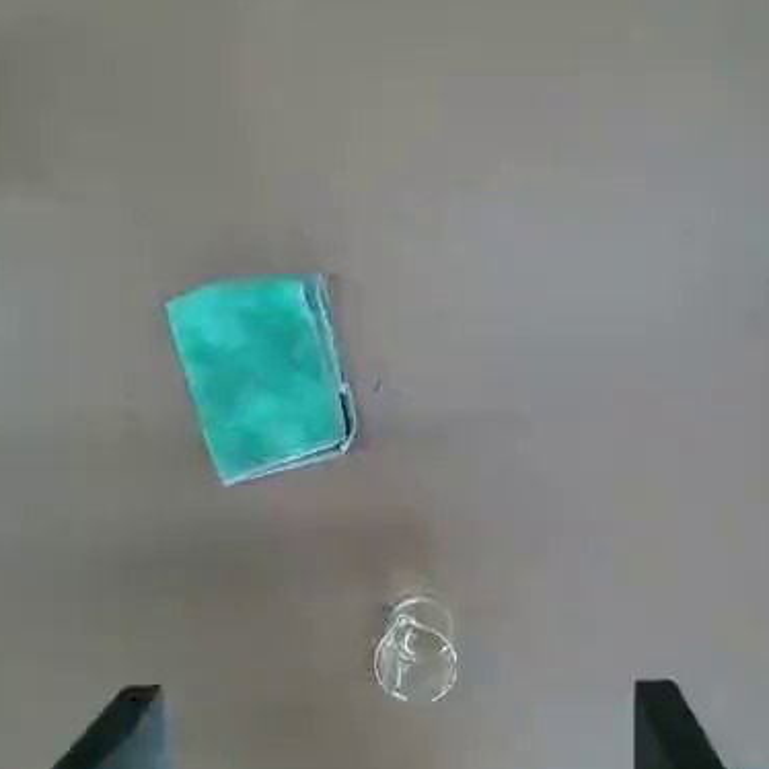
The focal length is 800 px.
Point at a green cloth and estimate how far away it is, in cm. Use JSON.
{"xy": [253, 338], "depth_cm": 59.6}
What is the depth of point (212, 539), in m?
0.63
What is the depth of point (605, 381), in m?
0.62
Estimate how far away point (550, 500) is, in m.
0.63
